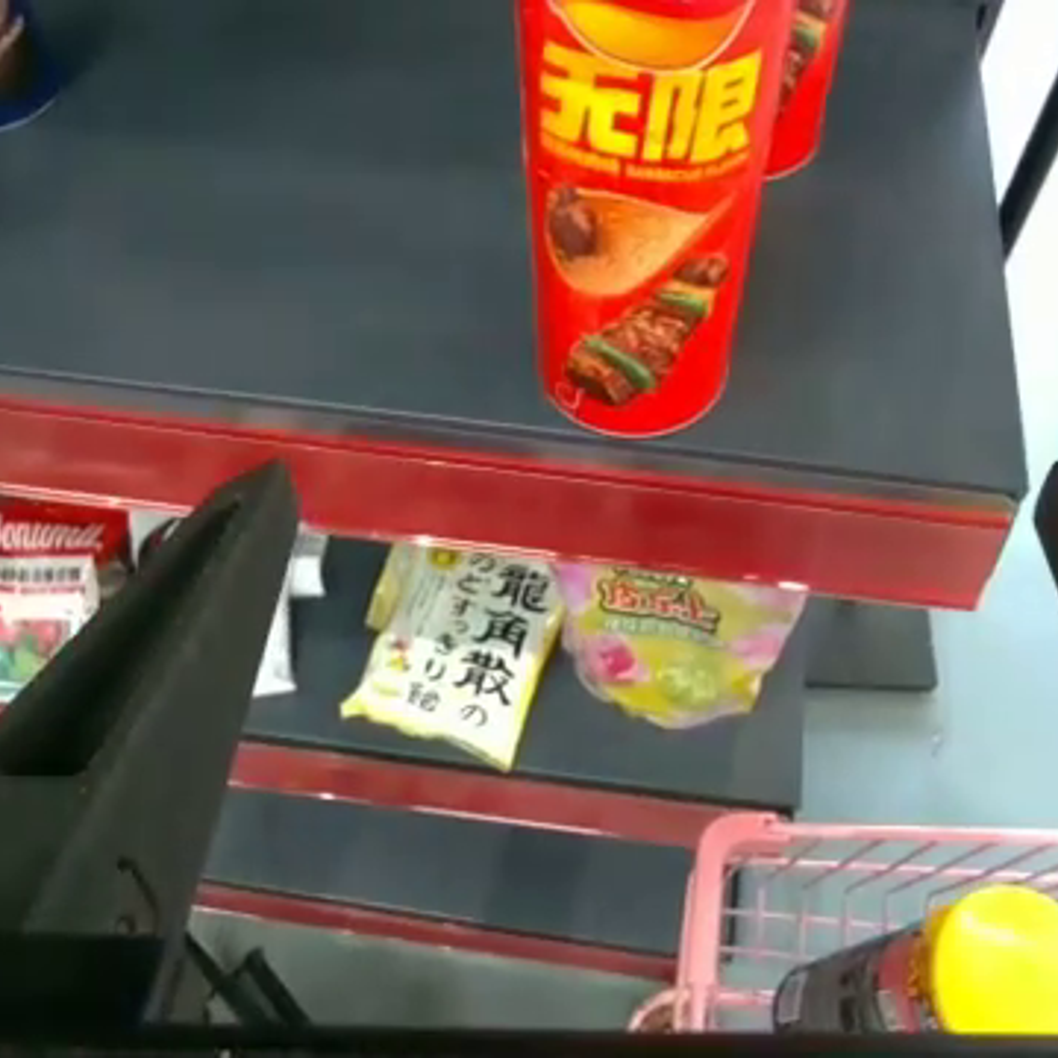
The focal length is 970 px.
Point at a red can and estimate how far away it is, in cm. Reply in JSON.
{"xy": [645, 72], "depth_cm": 19.6}
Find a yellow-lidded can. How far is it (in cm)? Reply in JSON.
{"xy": [991, 971], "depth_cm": 34.7}
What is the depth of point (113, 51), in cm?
44.3
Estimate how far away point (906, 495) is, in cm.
30.7
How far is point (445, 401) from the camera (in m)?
0.329
